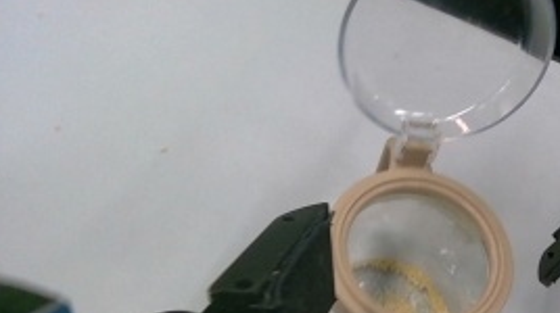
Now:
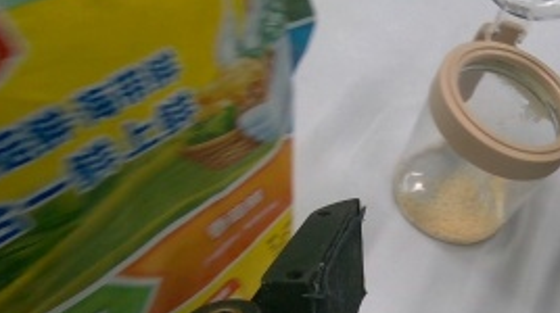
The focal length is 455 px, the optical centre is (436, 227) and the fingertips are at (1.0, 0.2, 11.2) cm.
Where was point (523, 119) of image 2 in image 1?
[450, 260]
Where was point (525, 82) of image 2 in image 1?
[446, 210]
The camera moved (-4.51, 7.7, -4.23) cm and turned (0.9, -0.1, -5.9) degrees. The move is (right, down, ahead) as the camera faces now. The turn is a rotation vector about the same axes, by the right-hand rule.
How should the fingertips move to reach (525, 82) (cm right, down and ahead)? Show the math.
Same point in image 1: (446, 210)
Lens distortion: small
Corrected for the turn = (446, 210) rotated by (-0.9, 0.1, 5.9) degrees = (448, 218)
Parallax in y = 218 - 82 = 136 px
Pixels from centre = 218 - 227 = -9 px
Depth = (focal length * move down - pixels from centre * move ahead) / parallax = (455 * 7.7 - (-9) * (-4.23)) / 136 = (3503.5 - 38.07) / 136 = 3465.43 / 136 = 25.5 cm
Right of the camera = (x - centre x) * depth / focal length = (525 - 436) * 25.5 / 455 = 5.0 cm
Down from the camera = (y - centre y) * depth / focal length = (82 - 227) * 25.5 / 455 = -8.1 cm
Offset = (right, down, depth) - fingertips = (5.0, -8.1, 25.5) - (1.0, 0.2, 11.2) = (4.0, -8.3, 14.3) cm
Between the fingers? no
